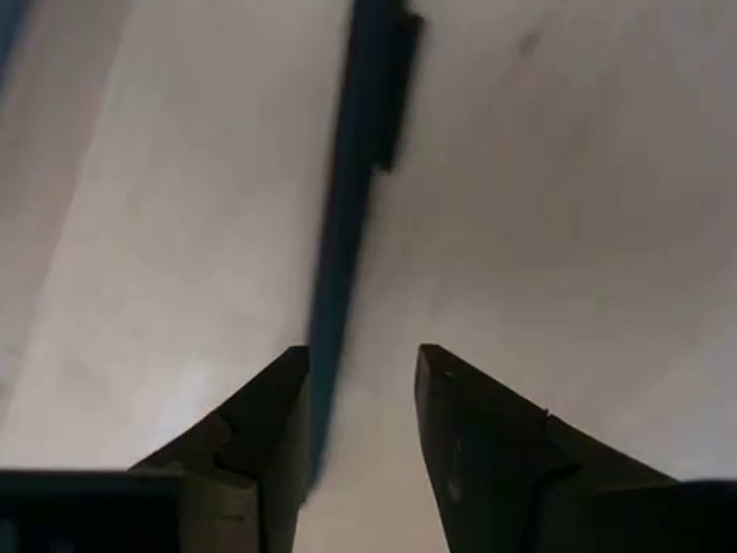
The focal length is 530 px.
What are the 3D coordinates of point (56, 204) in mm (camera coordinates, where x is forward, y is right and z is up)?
(136, -86, 20)

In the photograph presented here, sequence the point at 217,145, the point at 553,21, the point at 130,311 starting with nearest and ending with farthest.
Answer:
the point at 553,21, the point at 217,145, the point at 130,311

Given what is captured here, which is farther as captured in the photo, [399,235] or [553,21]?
[399,235]

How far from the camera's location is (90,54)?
11.7cm

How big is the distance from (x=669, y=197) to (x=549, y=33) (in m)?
0.039

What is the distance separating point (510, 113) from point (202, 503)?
3.65 inches

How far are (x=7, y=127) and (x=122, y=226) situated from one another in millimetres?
40

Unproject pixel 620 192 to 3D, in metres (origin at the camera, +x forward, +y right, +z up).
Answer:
(0.109, 0.049, 0.017)

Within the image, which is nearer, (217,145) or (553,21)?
(553,21)

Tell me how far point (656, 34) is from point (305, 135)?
0.068m

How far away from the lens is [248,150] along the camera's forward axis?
0.392 feet

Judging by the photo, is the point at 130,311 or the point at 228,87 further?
the point at 130,311

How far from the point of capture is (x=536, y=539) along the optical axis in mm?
60

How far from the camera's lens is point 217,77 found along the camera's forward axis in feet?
0.373

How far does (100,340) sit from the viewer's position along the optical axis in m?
0.153

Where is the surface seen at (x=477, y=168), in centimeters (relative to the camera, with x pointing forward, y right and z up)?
(11.2, 2.2, 2.2)

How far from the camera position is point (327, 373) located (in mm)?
140

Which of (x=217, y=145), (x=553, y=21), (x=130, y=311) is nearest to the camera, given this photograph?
(x=553, y=21)

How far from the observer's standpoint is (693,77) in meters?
0.099

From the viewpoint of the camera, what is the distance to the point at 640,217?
0.361ft

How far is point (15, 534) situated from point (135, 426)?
0.146 metres

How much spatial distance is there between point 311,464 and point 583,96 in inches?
4.70

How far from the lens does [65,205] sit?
0.443 ft
